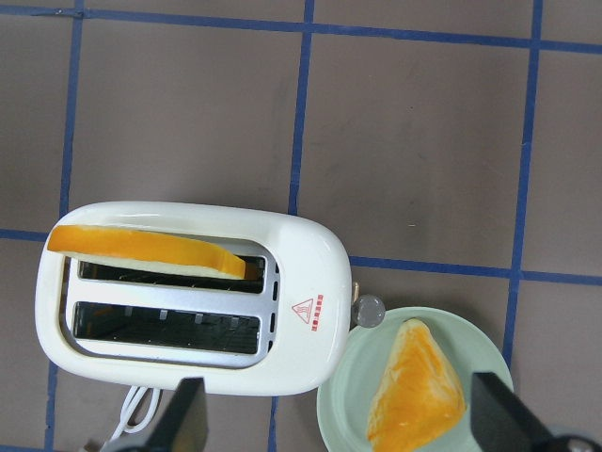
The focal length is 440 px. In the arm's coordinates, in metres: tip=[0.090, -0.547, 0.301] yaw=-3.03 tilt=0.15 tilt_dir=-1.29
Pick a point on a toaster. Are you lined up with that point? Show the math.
Toaster: pixel (264, 333)
Going straight down, the gripper lands at: (326, 317)
Offset right in the picture ≈ -0.044 m
Offset up in the picture ≈ -0.011 m
Picture right, in the arm's axes = (cos(yaw), sin(yaw)) = (cos(-3.03), sin(-3.03)) = (-0.994, -0.111)
Picture up, in the arm's axes = (-sin(yaw), cos(yaw)) = (0.111, -0.994)
Move = offset right × picture right + offset up × picture up = -0.044 × (-0.994, -0.111) + (-0.011) × (0.111, -0.994) = (0.043, 0.016) m
Target = tip + move = (0.090, -0.547) + (0.043, 0.016) = (0.133, -0.531) m
Length of the move = √(0.043² + 0.016²) = 0.046 m
Lined up (within 0.02 m)? 0.046 ≥ 0.02, so no
